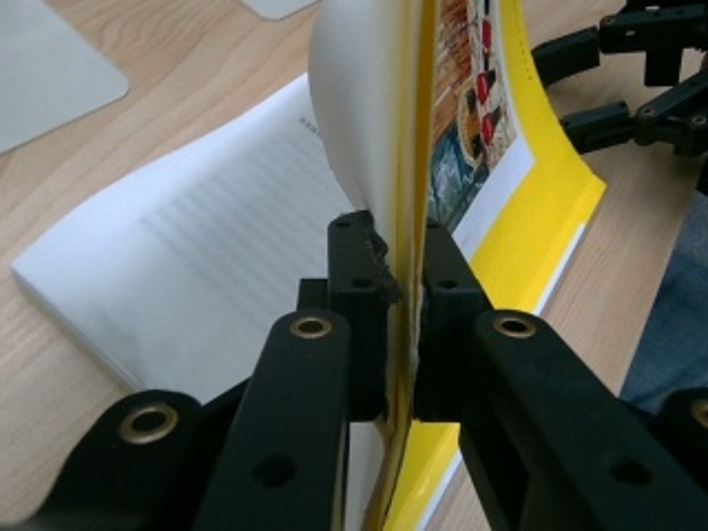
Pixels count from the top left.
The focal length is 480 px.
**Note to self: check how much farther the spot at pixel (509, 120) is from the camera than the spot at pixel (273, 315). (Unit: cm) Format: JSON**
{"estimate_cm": 3.4}

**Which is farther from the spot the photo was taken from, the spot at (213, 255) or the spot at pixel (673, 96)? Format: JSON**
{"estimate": "spot at pixel (673, 96)"}

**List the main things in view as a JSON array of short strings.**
["book", "black gripper in the foreground", "black robotic gripper at the upper right", "wooden table", "pale flat object at the upper left", "blue fabric"]

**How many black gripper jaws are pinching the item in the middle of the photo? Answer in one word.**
Two

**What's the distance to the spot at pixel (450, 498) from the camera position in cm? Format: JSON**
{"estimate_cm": 16.5}

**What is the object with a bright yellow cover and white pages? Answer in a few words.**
An open book

